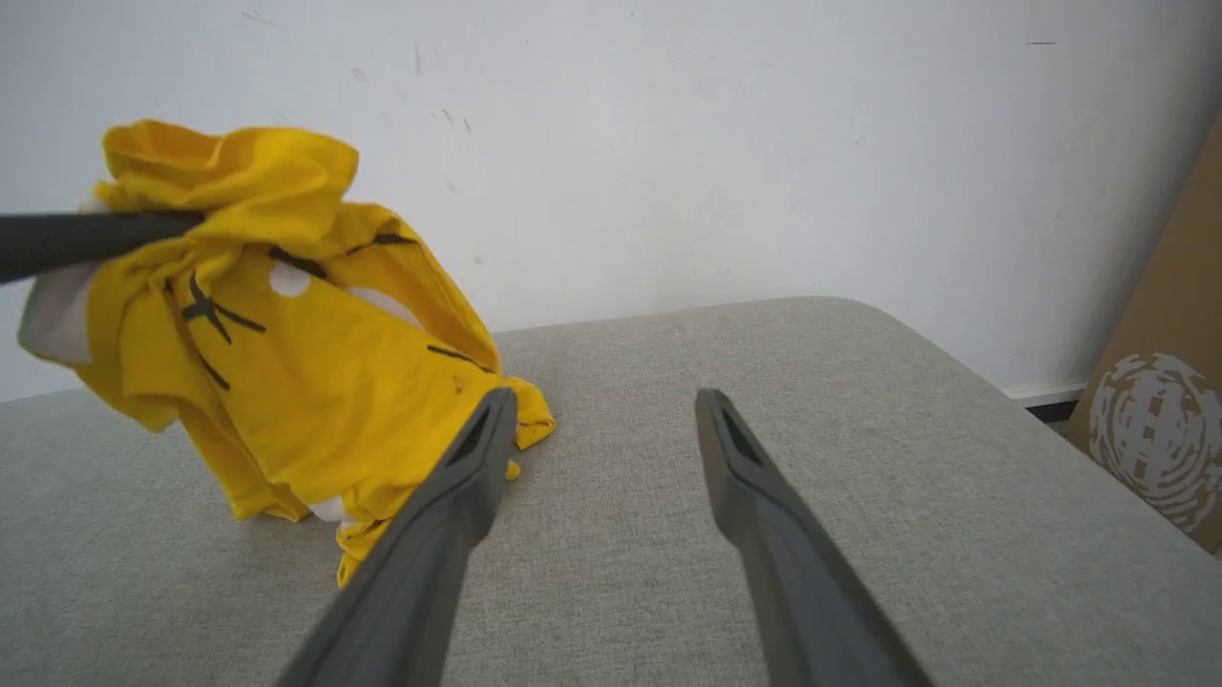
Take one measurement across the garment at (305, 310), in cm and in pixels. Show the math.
Physical size ≈ 14.8 cm
Edges: (197, 445), (388, 209)
Size in pixels = √((388 − 197)² + (445 − 209)²) = 304 px
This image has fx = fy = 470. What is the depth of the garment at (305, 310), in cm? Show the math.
Depth = focal length × physical size / size in pixels = 470 × 14.8 / 304 = 22.9 cm
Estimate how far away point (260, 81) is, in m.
0.475
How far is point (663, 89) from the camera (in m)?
0.501
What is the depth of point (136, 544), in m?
0.262
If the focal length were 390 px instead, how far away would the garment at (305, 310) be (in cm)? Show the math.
Depth = focal length × physical size / size in pixels = 390 × 14.8 / 304 = 19.0 cm
